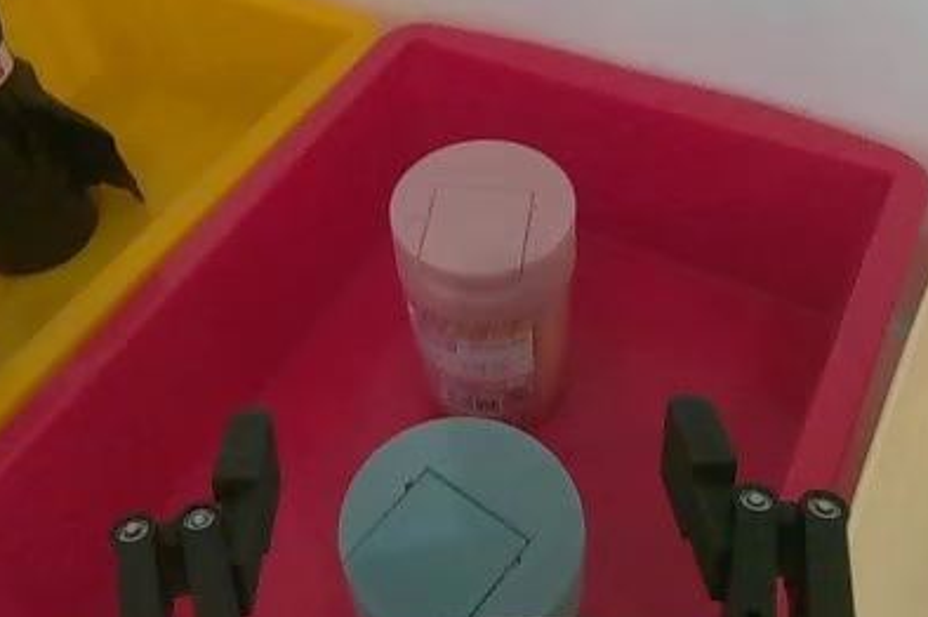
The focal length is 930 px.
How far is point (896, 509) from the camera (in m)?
0.26
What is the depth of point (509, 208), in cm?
24.5
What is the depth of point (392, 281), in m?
0.33
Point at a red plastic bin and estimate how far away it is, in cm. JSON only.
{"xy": [712, 345], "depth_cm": 30.4}
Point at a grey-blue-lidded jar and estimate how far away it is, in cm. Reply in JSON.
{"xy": [458, 540], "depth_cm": 18.3}
